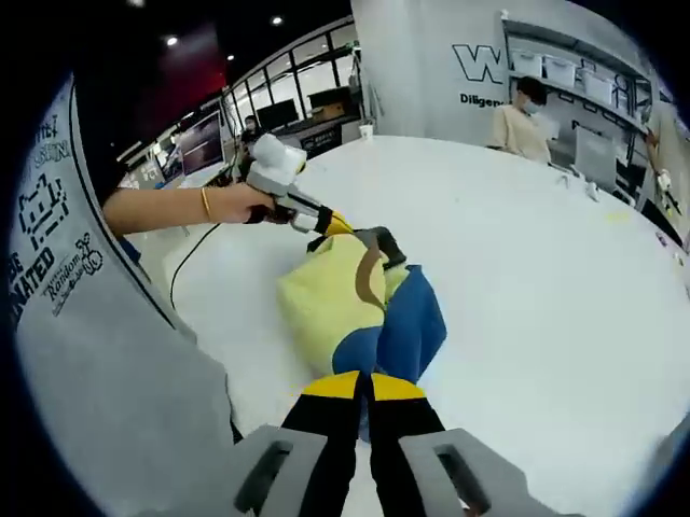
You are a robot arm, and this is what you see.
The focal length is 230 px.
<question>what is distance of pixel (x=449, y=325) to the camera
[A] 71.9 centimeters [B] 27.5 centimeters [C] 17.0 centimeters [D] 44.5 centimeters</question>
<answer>B</answer>
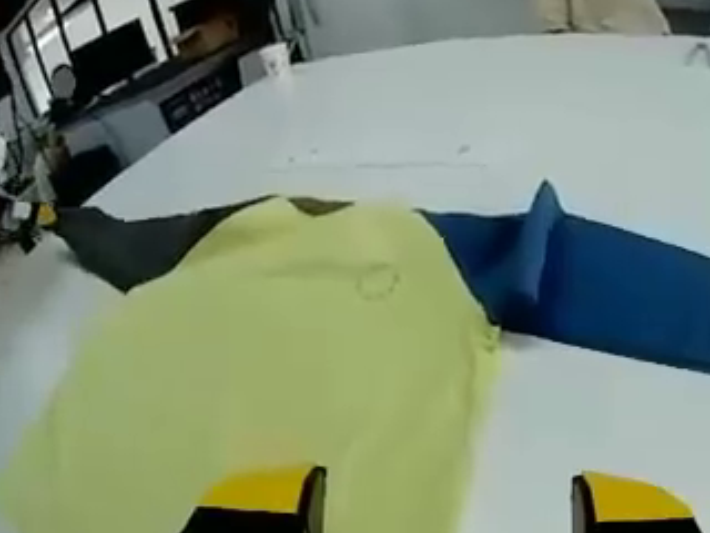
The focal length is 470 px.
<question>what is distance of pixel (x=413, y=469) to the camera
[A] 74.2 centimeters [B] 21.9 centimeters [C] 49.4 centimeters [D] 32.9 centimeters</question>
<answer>B</answer>
